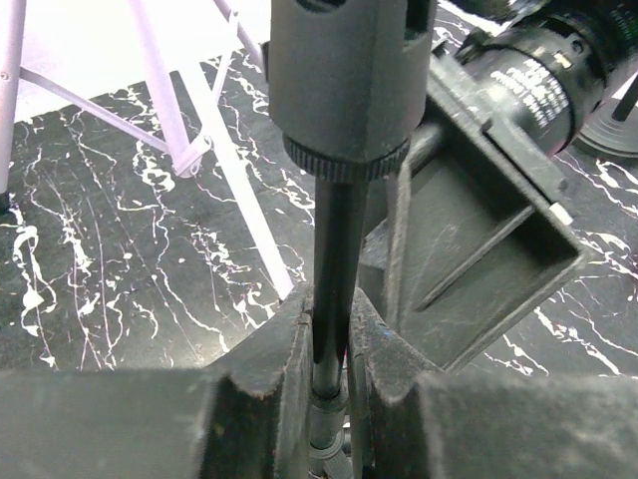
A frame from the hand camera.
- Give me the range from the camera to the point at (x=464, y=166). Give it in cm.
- 14.3 centimetres
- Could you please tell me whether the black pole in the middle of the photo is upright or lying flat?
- Upright
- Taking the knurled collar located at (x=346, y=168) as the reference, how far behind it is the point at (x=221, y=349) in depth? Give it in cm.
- 26.4 centimetres
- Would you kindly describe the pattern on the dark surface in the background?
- White, marble-like veins
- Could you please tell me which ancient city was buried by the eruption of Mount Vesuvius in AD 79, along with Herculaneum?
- The city of Pompeii was buried by that eruption.
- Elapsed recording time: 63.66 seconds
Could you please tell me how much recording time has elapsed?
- The elapsed recording time is 63.66 seconds.
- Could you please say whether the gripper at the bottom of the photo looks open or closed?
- Closed, or nearly closed
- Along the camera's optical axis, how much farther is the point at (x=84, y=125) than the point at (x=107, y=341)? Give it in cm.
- 16.2 centimetres
